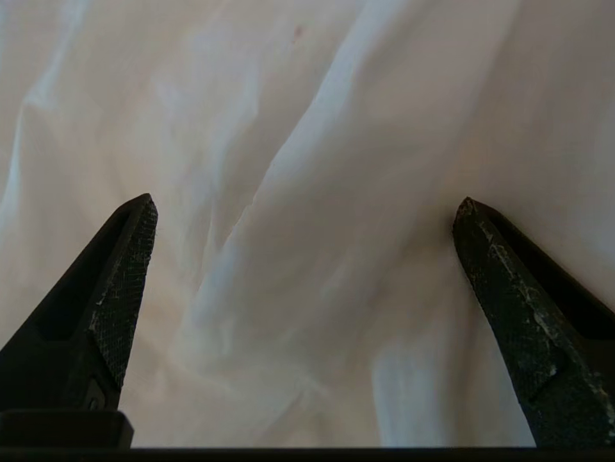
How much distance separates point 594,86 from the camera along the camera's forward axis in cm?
10.3

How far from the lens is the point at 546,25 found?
4.20 inches

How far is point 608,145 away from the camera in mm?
101

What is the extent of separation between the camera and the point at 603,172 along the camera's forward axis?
0.10 meters

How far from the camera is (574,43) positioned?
0.342 ft

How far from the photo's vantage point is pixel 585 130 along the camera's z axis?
104 millimetres

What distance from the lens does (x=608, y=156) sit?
100mm

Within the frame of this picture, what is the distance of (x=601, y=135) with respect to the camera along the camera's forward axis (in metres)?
0.10
